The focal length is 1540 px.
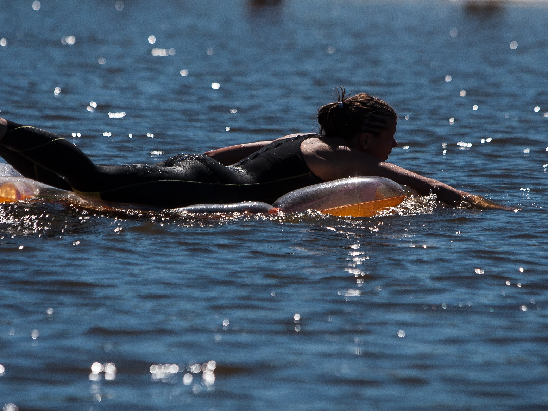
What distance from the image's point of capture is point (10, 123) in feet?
33.3

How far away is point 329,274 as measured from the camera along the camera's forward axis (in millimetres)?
9015

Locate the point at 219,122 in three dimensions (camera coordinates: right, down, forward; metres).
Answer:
(-0.73, -1.11, 20.66)

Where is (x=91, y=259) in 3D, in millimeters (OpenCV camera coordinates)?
(-1104, 329, 9307)

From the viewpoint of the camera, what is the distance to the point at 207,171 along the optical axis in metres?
11.3

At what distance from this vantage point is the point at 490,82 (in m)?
29.7

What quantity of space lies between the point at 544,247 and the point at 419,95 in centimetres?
1624

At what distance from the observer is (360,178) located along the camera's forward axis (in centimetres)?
1157

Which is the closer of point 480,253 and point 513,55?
point 480,253

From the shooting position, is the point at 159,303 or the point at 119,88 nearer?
the point at 159,303

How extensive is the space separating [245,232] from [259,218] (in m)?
0.59

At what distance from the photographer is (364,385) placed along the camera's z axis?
644cm

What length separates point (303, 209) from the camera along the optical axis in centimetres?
1138

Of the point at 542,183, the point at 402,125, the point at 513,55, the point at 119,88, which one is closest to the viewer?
the point at 542,183

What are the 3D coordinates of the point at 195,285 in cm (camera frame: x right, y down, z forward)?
(-44, 45, 856)

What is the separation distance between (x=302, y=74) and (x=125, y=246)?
70.3 feet

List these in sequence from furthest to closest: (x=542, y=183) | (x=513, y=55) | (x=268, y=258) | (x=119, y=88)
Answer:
(x=513, y=55)
(x=119, y=88)
(x=542, y=183)
(x=268, y=258)

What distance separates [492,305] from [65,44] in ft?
97.1

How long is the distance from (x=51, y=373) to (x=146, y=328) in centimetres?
96

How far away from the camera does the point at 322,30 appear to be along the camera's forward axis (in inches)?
2029

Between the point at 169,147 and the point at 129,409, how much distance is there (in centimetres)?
1156

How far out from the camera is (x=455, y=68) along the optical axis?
34115 millimetres

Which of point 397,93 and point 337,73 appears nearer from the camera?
point 397,93
